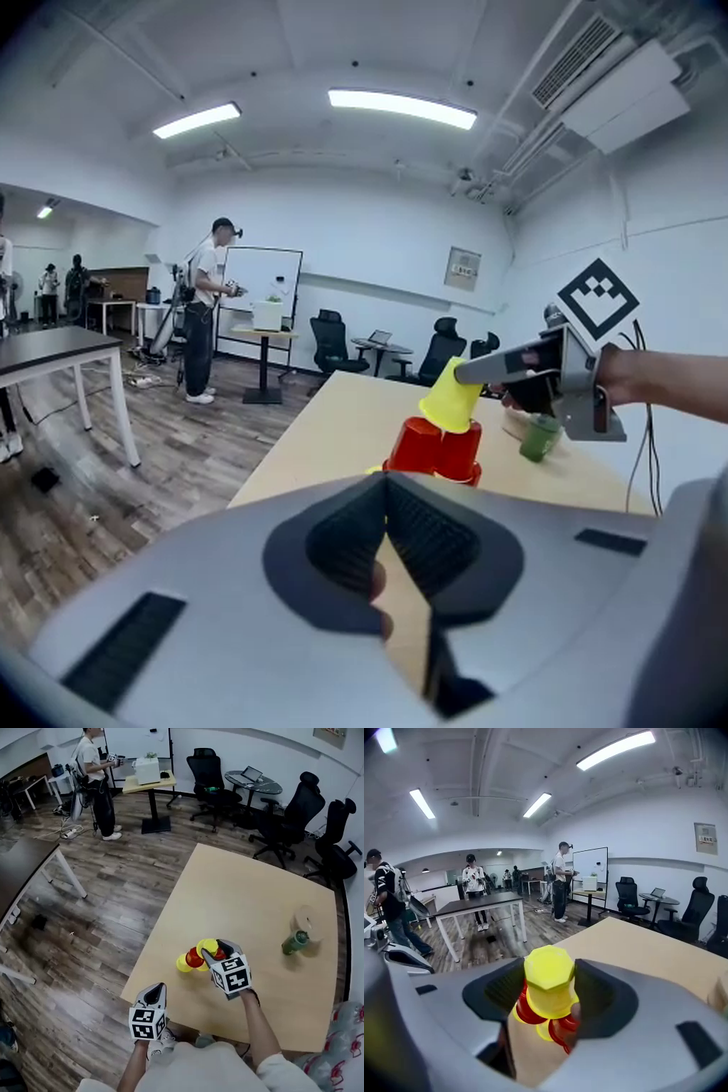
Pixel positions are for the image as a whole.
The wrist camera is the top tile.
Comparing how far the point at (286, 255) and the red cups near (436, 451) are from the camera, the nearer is the red cups near (436, 451).
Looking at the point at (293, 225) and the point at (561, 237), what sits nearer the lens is the point at (561, 237).
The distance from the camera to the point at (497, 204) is 7.8 ft.
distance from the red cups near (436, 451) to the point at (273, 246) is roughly 11.4 ft
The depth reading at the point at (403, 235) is 8.7 ft.
